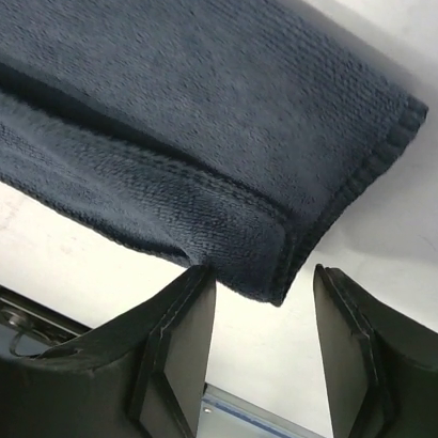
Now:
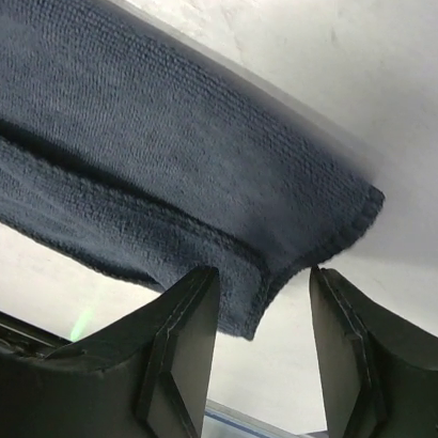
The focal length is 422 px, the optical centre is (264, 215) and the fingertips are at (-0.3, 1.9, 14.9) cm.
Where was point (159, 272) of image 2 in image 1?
[173, 231]
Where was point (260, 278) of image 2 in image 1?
[284, 236]
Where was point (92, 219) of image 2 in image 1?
[97, 174]
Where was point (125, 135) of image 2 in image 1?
[129, 62]
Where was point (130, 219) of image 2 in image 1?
[137, 173]
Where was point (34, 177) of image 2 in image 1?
[35, 131]
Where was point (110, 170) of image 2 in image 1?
[118, 112]
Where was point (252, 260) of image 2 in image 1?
[275, 215]
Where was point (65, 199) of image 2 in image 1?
[67, 152]
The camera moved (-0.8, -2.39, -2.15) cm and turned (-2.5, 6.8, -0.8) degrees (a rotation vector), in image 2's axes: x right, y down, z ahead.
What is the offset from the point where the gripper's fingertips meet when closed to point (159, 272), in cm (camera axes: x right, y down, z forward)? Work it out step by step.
Same point in image 1: (173, 231)
Lens distortion: small
With the camera's turn undone = (173, 231) rotated by (2.5, -6.8, 0.8) degrees = (119, 211)
Shift in y = 211 − 272 = -61 px
Pixels from centre = 211 − 215 = -4 px
Depth = (focal length × move down − pixels from centre × move ahead) / shift = (422 × (-2.39) − (-4) × (-2.15)) / (-61) = (-1008.58 − 8.6) / (-61) = -1017.18 / (-61) = 16.7 cm
Right of the camera = (x − centre x) × depth / focal length = (159 − 264) × 16.7 / 422 = -4.2 cm
Down from the camera = (y − centre y) × depth / focal length = (272 − 215) × 16.7 / 422 = 2.3 cm
From the fingertips = (right, down, depth) − fingertips = (-4.2, 2.3, 16.7) − (-0.3, 1.9, 14.9) = (-3.9, 0.4, 1.8) cm
Between the fingers? maybe
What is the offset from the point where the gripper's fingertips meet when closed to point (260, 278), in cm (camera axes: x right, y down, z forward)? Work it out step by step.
Same point in image 1: (284, 236)
Lens distortion: small
With the camera's turn undone = (284, 236) rotated by (2.5, -6.8, 0.8) degrees = (234, 217)
Shift in y = 217 − 278 = -61 px
Pixels from centre = 217 − 215 = 2 px
Depth = (focal length × move down − pixels from centre × move ahead) / shift = (422 × (-2.39) − 2 × (-2.15)) / (-61) = (-1008.58 − (-4.3)) / (-61) = -1004.28 / (-61) = 16.5 cm
Right of the camera = (x − centre x) × depth / focal length = (260 − 264) × 16.5 / 422 = -0.2 cm
Down from the camera = (y − centre y) × depth / focal length = (278 − 215) × 16.5 / 422 = 2.5 cm
From the fingertips = (right, down, depth) − fingertips = (-0.2, 2.5, 16.5) − (-0.3, 1.9, 14.9) = (0.1, 0.6, 1.6) cm
Between the fingers? maybe
